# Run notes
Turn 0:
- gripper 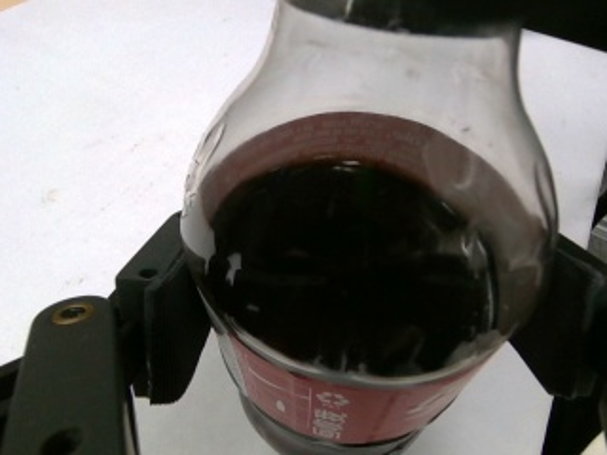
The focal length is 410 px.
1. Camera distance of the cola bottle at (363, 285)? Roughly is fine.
roughly 64 mm
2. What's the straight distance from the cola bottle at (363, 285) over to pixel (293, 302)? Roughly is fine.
roughly 12 mm
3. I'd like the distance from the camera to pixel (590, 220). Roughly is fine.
roughly 236 mm
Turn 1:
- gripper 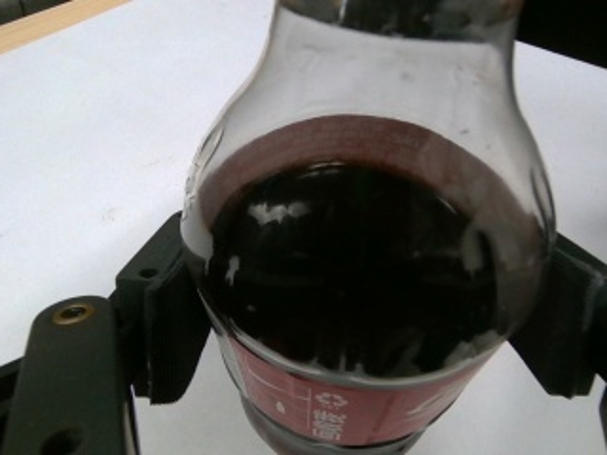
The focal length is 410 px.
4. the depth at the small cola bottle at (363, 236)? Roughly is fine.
roughly 63 mm
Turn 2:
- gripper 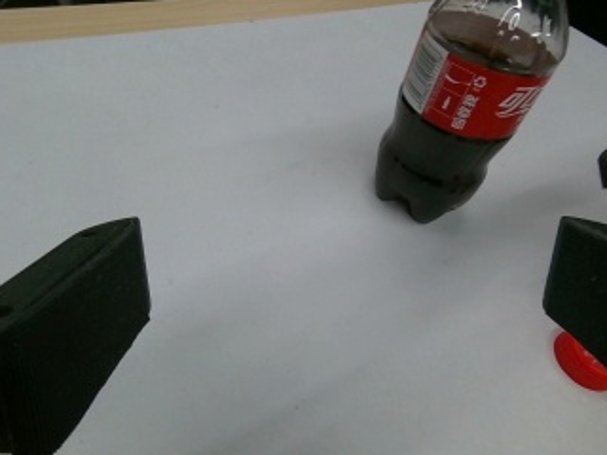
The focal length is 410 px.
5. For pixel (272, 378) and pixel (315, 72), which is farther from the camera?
pixel (315, 72)
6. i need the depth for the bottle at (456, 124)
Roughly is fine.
roughly 186 mm
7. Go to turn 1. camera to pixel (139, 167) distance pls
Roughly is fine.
roughly 277 mm
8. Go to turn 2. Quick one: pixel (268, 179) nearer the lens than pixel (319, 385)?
no
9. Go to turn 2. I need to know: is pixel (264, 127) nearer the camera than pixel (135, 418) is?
no
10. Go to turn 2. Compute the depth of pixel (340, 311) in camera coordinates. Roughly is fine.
roughly 196 mm
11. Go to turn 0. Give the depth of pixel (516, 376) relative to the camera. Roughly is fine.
roughly 184 mm
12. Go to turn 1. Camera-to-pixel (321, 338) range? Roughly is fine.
roughly 66 mm
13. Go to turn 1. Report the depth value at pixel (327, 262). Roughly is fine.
roughly 64 mm
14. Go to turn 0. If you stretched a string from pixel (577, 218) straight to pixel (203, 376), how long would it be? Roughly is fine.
roughly 225 mm
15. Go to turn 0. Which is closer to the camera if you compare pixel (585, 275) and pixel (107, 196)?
pixel (585, 275)
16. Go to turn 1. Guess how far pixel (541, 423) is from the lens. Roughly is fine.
roughly 181 mm
